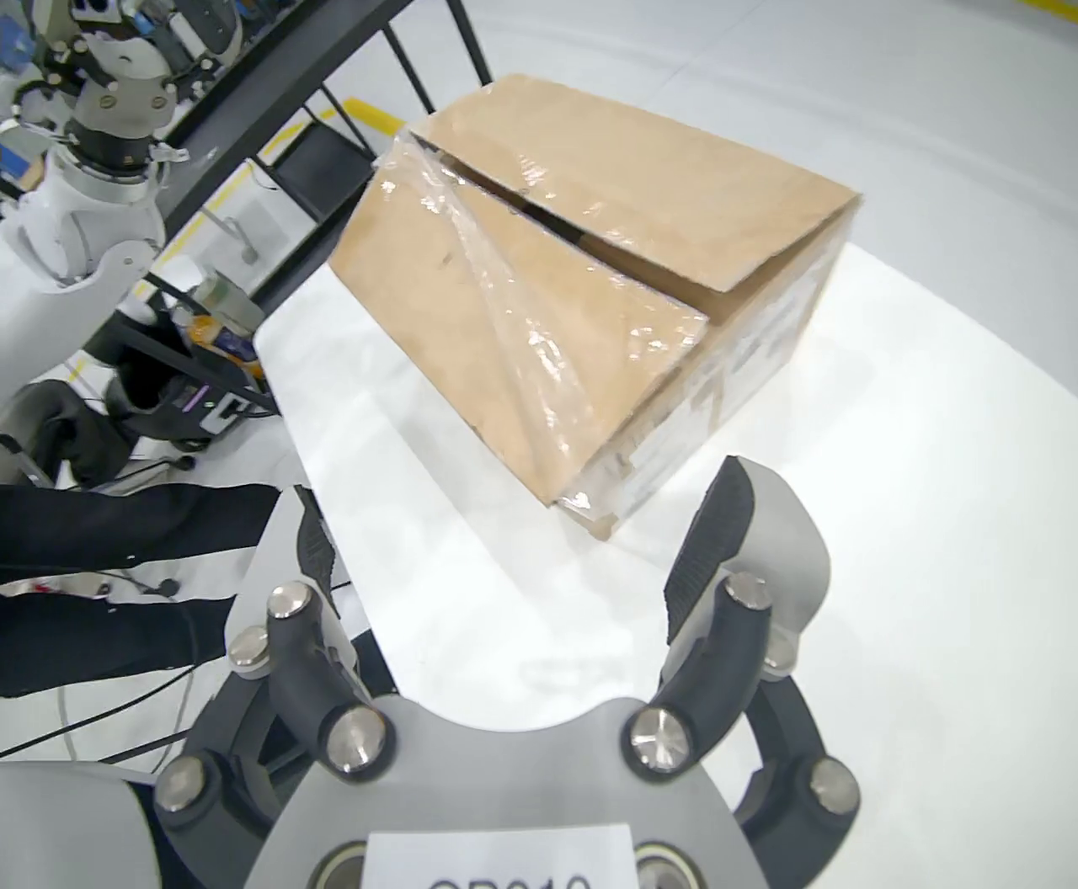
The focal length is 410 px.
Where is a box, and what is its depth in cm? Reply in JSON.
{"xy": [596, 273], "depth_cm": 23.4}
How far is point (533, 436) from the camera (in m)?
0.226
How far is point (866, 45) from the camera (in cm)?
112.3
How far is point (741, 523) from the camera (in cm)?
8.2
